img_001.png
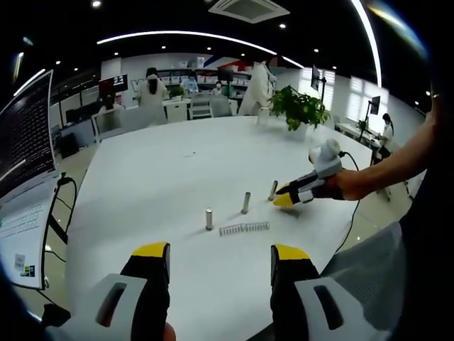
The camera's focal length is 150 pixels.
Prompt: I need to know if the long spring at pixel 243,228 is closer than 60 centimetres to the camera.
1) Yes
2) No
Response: 1)

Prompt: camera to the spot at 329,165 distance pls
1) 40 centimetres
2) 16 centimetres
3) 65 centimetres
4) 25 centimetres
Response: 4)

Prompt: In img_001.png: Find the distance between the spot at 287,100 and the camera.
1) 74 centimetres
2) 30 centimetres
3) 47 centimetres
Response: 1)

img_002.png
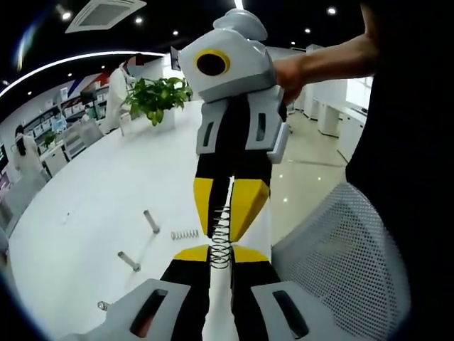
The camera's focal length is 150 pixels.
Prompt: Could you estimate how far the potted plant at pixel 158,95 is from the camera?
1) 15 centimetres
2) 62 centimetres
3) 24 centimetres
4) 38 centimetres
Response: 2)

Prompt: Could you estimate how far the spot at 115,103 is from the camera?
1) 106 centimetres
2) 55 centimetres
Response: 1)

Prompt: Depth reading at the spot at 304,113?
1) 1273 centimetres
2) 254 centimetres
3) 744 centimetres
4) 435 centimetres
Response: 4)

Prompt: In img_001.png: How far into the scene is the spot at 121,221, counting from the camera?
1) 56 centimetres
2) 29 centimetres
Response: 2)

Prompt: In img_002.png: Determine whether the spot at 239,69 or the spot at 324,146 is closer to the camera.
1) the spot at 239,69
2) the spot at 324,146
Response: 1)

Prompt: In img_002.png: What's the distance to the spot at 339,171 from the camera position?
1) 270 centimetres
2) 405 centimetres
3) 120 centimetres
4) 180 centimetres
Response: 4)

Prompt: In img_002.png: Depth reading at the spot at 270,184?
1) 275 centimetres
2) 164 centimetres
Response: 2)

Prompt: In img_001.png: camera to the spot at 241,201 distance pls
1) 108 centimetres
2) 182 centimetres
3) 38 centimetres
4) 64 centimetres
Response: 3)

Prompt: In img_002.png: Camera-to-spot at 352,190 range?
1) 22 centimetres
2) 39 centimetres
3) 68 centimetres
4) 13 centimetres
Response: 4)

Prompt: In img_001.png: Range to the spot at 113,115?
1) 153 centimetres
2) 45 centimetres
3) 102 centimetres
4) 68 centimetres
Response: 1)

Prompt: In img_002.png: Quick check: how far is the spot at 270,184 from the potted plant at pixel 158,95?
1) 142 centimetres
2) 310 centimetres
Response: 1)

